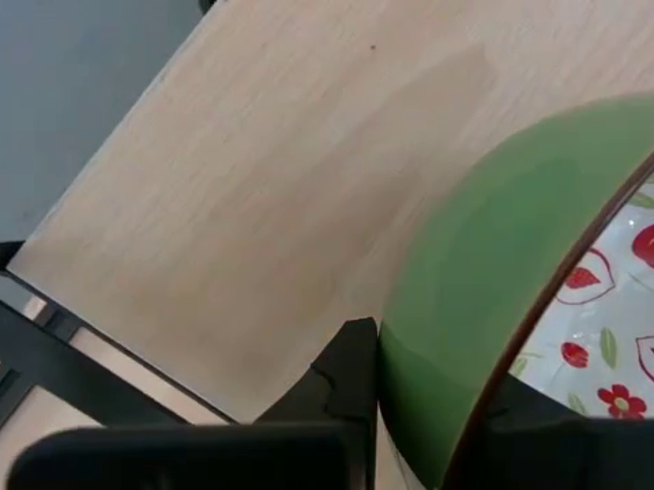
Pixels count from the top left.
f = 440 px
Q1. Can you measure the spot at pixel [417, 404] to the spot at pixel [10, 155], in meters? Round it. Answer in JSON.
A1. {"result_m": 1.21}

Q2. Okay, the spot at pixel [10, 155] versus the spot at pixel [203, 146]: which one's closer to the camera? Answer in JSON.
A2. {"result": "spot at pixel [203, 146]"}

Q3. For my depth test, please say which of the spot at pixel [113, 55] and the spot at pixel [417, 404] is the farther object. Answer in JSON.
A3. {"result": "spot at pixel [113, 55]"}

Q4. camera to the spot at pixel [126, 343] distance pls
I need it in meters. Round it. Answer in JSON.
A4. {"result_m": 0.13}

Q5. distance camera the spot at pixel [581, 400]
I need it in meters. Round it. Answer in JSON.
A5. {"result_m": 0.13}

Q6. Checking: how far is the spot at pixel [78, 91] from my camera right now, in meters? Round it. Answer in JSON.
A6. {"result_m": 1.01}

